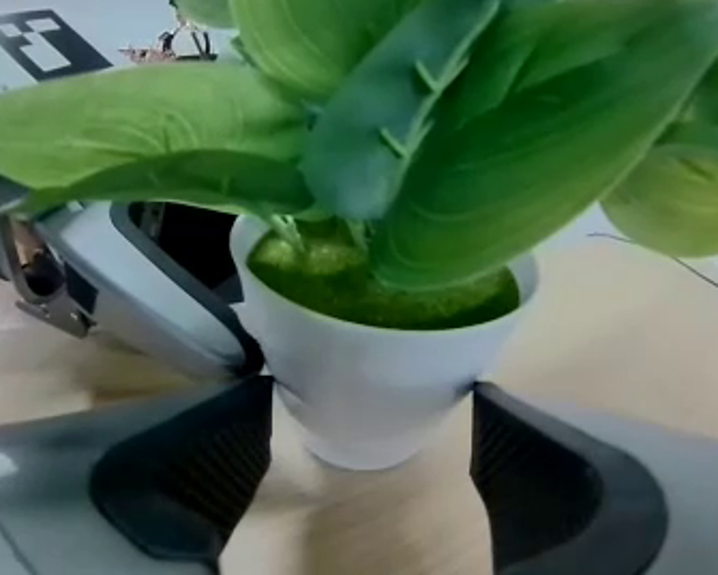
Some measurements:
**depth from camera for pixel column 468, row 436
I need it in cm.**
15.2 cm

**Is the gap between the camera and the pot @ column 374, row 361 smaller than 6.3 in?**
yes

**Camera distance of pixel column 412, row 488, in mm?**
131 mm

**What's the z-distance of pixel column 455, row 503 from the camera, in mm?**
125 mm

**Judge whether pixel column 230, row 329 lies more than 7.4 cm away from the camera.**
yes

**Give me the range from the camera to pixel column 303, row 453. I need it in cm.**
14.1 cm

